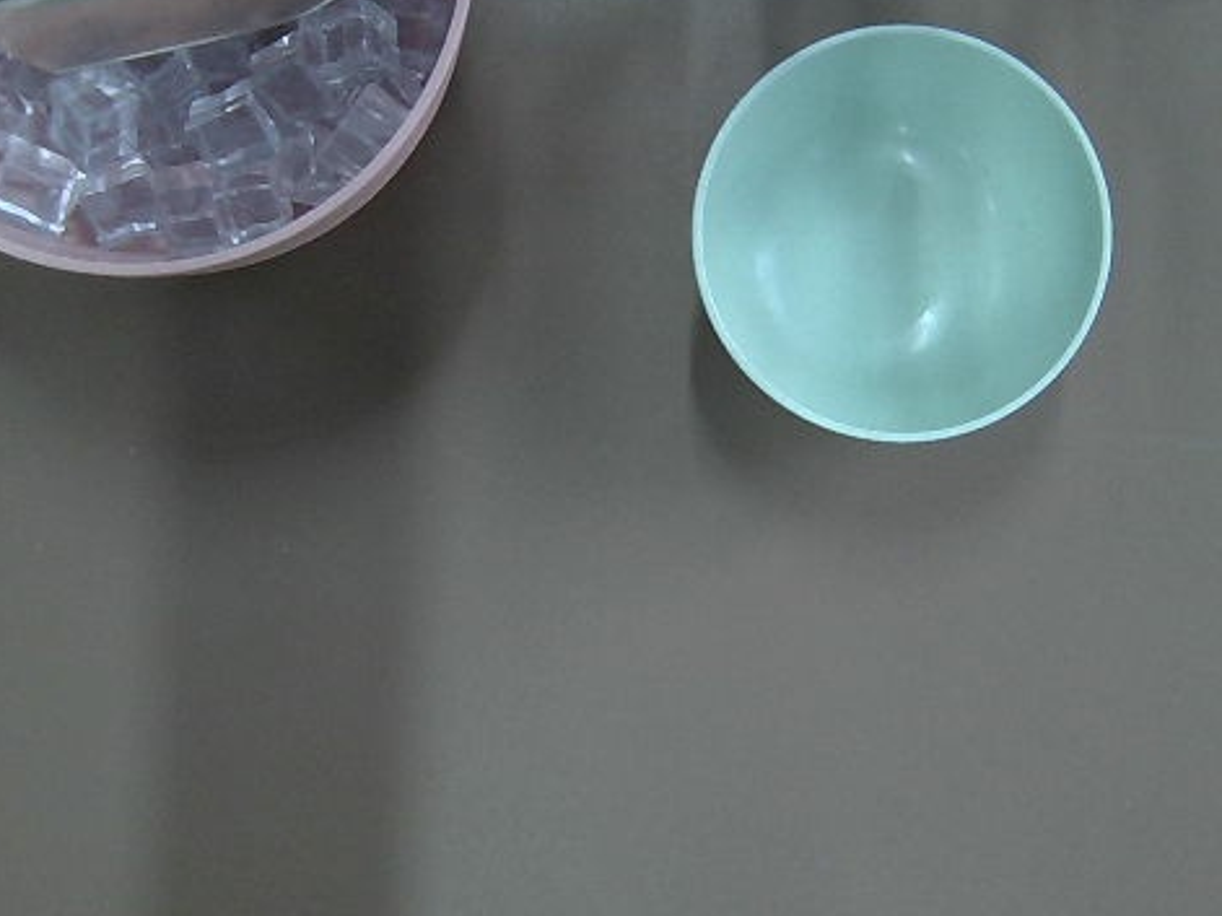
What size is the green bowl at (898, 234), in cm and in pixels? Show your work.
Real span ≈ 13.6 cm
Opposite edges: (691, 233), (1114, 233)
Apparent span = 1114 - 691 = 423 px
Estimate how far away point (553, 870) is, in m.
0.437
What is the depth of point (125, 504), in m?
0.439
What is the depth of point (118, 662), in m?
0.438
